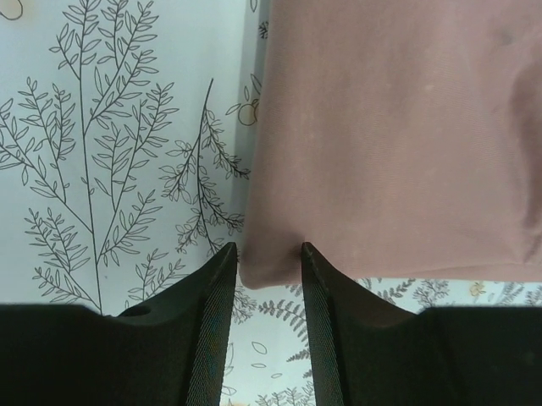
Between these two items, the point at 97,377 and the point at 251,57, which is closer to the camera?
the point at 97,377

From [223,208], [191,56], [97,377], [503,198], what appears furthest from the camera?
[503,198]

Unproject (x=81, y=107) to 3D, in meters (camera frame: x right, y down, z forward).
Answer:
(-0.071, -0.037, 0.124)

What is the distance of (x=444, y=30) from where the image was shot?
135 mm

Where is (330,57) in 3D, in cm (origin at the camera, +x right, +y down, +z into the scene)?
(2.4, -5.9, 13.1)

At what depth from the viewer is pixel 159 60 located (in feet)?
0.407

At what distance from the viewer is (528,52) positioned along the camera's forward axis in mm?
149

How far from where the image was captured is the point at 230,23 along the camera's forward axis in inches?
4.91

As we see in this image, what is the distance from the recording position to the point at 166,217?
147 mm

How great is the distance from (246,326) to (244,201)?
0.072 m

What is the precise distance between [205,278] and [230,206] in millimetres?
56

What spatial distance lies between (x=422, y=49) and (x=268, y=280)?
12.3 centimetres

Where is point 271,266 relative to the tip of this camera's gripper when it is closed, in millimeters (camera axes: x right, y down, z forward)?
(1, 10, 12)

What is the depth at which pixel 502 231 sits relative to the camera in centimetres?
18.0

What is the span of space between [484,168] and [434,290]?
0.081 m

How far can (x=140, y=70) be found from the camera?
124mm

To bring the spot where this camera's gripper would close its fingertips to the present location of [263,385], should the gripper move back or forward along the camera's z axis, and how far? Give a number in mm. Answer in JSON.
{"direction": "forward", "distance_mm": 50}

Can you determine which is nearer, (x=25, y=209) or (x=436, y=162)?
(x=25, y=209)

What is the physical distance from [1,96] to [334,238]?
0.146 metres

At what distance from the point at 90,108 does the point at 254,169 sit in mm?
68

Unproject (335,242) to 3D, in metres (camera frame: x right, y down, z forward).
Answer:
(0.032, 0.018, 0.165)

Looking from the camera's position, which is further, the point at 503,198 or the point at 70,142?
the point at 503,198

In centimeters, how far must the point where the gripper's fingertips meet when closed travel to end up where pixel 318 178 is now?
3.9

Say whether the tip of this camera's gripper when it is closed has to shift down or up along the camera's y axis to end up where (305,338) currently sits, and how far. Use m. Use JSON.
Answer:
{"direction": "down", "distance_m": 0.058}

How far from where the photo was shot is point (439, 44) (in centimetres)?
13.6

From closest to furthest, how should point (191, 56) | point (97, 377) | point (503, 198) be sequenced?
point (97, 377), point (191, 56), point (503, 198)

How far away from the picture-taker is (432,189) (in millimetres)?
164
